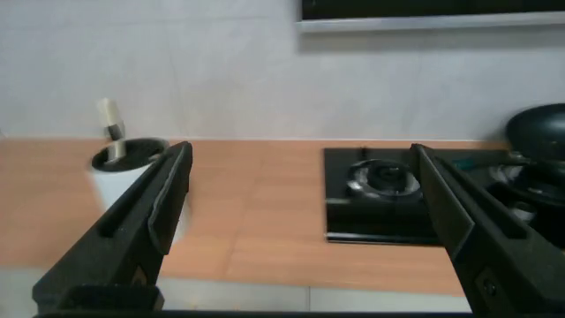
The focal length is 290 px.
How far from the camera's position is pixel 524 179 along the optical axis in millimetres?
704

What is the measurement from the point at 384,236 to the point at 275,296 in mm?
251

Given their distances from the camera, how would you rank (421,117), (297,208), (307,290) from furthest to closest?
1. (421,117)
2. (297,208)
3. (307,290)

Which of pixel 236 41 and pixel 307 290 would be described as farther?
pixel 236 41

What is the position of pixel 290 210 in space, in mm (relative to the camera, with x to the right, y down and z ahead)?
(24, 120, 679)

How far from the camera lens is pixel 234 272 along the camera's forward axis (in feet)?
1.755

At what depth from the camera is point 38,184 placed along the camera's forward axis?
0.848 meters

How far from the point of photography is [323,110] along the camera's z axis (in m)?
0.960

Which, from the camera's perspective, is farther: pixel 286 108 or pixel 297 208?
pixel 286 108

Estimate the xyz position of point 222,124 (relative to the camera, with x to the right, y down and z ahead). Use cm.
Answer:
(-20.4, -12.4, 103.0)

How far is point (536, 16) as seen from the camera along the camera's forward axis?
0.702m

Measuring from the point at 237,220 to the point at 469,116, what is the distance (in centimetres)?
80.5

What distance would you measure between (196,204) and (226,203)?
7.5 cm

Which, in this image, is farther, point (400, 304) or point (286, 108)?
point (286, 108)

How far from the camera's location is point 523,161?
696mm

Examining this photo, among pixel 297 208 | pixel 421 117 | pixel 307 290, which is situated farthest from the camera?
pixel 421 117

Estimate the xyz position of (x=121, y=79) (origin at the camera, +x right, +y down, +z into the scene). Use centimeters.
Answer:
(-54.6, -27.5, 98.7)

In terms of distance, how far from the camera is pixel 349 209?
2.197 feet

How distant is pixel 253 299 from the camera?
559 mm

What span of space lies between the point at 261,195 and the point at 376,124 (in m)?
0.482

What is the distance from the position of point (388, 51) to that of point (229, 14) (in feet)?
1.583

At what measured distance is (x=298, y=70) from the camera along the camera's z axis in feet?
2.948

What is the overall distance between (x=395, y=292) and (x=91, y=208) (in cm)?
72.4
